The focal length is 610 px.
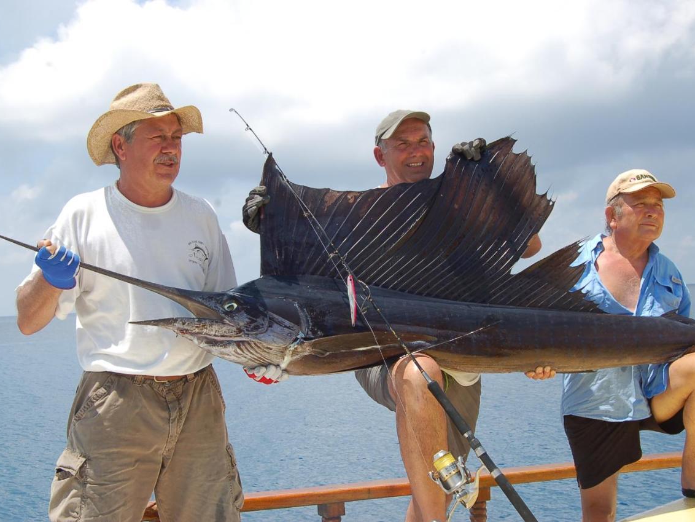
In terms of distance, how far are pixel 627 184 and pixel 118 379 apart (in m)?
2.13

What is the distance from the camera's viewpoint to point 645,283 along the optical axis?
2.55 m

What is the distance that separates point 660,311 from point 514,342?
32.5 inches

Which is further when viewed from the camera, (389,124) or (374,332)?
(389,124)

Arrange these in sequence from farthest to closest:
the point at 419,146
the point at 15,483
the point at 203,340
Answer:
1. the point at 15,483
2. the point at 419,146
3. the point at 203,340

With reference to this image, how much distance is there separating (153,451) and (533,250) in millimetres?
1657

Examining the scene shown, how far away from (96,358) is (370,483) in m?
1.42

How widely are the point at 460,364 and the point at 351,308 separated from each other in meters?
0.43

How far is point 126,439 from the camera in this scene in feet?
6.39

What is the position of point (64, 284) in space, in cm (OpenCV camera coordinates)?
(-84, 7, 181)

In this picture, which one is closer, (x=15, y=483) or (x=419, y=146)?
(x=419, y=146)

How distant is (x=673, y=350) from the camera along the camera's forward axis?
2.26m

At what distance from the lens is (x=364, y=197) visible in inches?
87.1

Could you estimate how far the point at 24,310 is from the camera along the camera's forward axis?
75.6 inches

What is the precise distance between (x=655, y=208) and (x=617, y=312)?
50 centimetres

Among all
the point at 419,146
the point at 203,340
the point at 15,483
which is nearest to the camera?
the point at 203,340

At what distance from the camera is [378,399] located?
2.36 meters

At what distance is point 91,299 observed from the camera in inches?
79.9

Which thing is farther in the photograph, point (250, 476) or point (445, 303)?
point (250, 476)

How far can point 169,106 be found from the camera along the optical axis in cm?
214

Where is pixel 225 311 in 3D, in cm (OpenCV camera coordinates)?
(-37, 15, 185)

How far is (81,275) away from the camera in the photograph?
79.5 inches

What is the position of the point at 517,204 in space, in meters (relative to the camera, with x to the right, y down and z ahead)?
(0.64, -0.21, 2.27)
